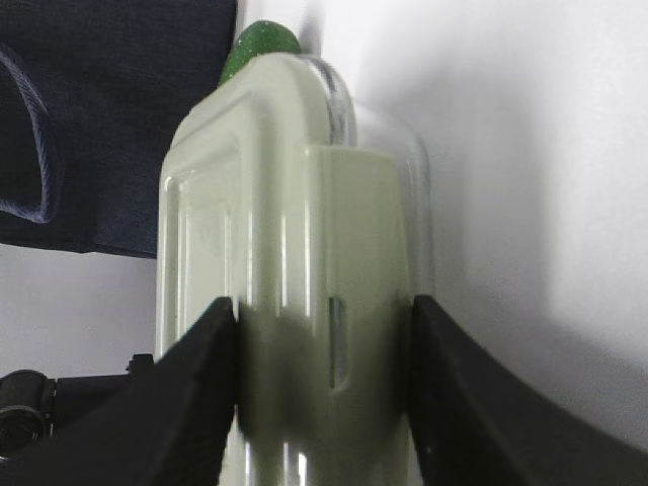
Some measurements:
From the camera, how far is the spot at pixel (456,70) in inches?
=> 5.4in.
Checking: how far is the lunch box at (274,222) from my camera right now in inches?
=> 3.7in.
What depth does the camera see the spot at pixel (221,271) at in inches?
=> 4.9in.
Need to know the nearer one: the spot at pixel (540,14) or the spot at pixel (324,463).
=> The spot at pixel (324,463).
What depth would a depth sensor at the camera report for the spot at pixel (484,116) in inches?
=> 5.1in.
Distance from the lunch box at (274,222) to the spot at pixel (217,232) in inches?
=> 1.5in.
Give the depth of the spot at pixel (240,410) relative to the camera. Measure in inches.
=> 3.9in.
